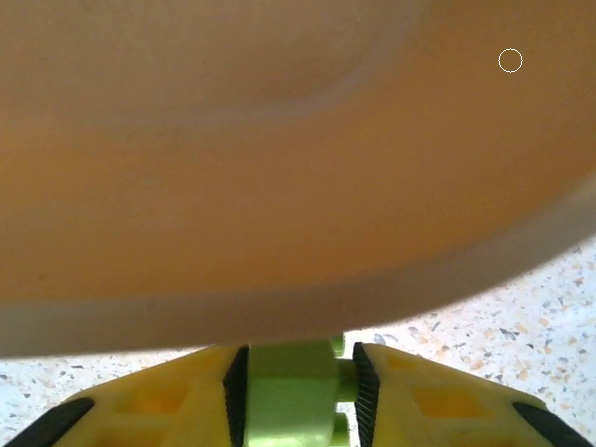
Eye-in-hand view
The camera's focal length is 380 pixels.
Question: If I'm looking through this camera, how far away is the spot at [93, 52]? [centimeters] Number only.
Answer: 8.0

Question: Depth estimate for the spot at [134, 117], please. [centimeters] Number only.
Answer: 8.4

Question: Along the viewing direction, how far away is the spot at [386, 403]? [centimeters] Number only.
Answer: 6.2

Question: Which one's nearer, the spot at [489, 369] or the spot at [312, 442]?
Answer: spot at [312, 442]

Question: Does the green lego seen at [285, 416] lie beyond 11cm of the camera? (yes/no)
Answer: No

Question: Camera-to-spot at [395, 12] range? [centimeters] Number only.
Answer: 8.0

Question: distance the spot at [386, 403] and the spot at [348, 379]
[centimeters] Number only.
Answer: 2.2

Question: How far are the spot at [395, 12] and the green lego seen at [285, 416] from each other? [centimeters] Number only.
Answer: 8.9

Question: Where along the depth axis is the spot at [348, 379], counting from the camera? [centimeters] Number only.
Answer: 8.4

